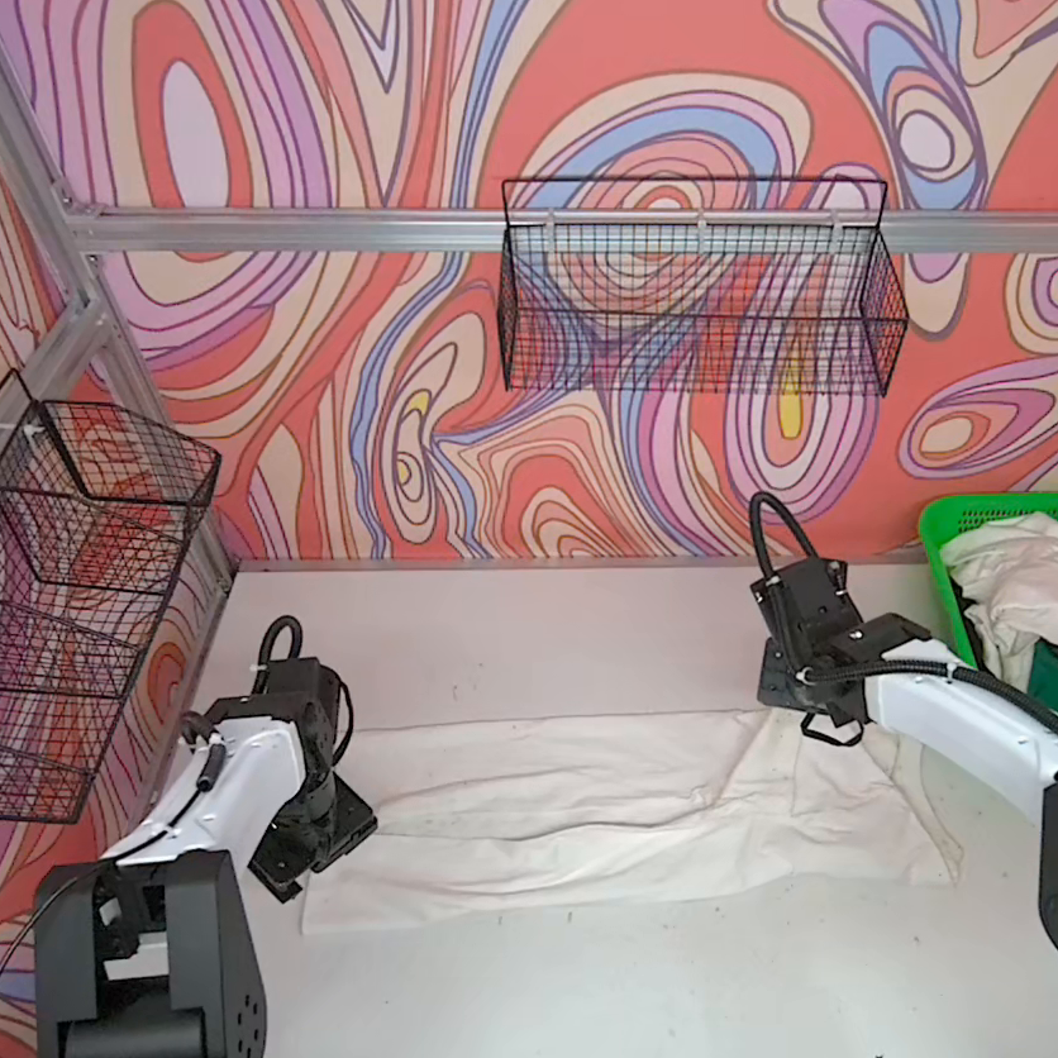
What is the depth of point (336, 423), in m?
1.118
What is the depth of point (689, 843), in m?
0.959
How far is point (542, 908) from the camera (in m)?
0.926
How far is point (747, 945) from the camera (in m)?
0.904
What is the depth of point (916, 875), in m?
0.938
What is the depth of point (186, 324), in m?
1.008
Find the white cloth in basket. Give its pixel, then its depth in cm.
(1020, 581), 106.4 cm
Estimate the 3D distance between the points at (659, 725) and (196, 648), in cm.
61.8
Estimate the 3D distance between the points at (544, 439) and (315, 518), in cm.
33.1
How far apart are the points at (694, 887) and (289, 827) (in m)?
0.396
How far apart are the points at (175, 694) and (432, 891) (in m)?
0.468
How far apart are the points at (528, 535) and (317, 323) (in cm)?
37.1
